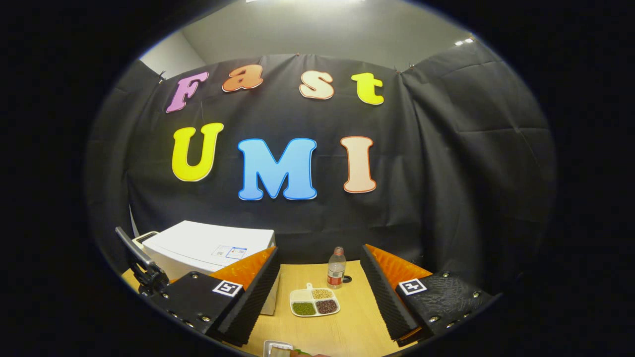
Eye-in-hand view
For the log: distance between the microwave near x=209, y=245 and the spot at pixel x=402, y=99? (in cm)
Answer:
119.8 centimeters
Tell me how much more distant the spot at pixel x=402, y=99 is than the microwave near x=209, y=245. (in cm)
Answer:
38.8 centimeters
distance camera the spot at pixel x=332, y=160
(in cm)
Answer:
70.0 centimeters
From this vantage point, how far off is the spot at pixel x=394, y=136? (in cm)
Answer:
74.1 centimeters
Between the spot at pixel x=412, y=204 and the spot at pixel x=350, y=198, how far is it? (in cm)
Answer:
35.4 centimeters
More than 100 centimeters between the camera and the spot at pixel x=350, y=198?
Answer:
no
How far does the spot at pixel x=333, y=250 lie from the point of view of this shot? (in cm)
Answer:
70.0 centimeters
